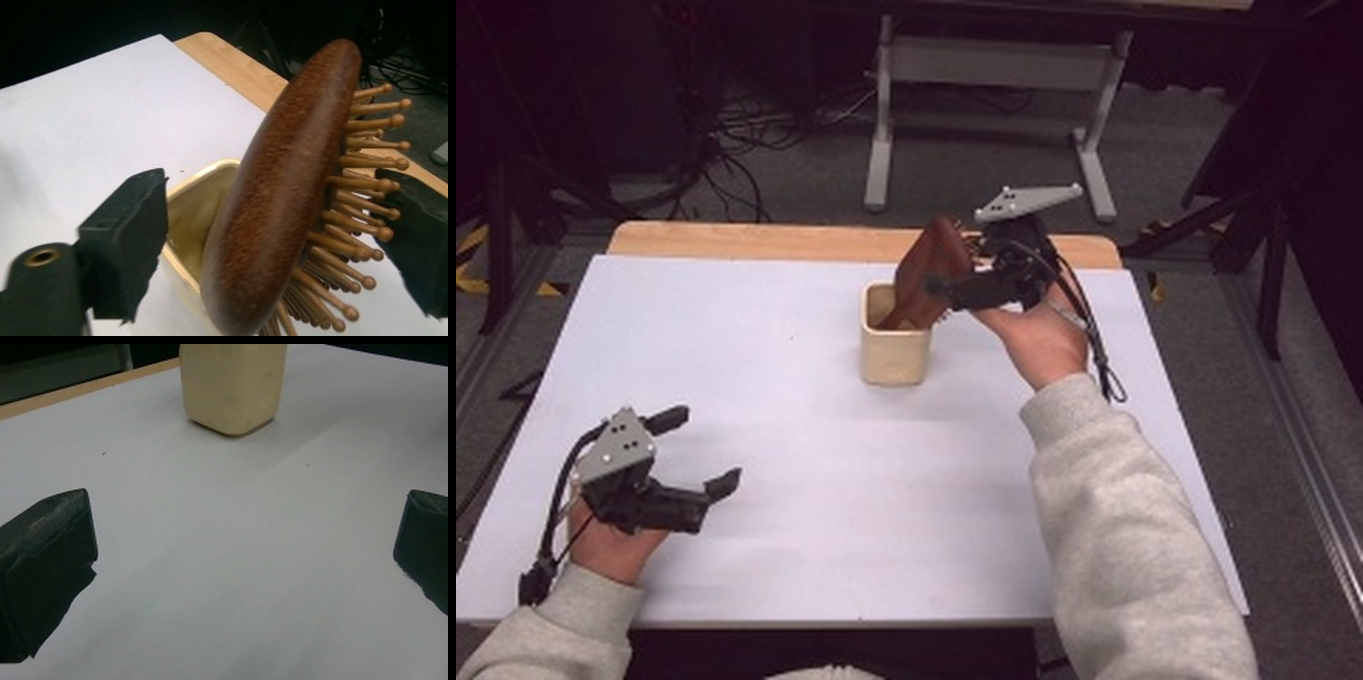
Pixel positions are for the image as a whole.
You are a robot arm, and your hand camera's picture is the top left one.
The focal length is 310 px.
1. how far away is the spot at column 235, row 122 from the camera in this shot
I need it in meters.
approximately 0.407 m
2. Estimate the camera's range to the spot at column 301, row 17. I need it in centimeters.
approximately 137.1 cm
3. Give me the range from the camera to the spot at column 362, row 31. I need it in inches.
approximately 56.0 in
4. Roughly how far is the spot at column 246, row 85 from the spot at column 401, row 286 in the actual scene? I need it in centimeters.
approximately 34.9 cm
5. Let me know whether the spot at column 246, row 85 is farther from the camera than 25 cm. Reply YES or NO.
YES
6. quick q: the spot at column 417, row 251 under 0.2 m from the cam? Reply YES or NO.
YES
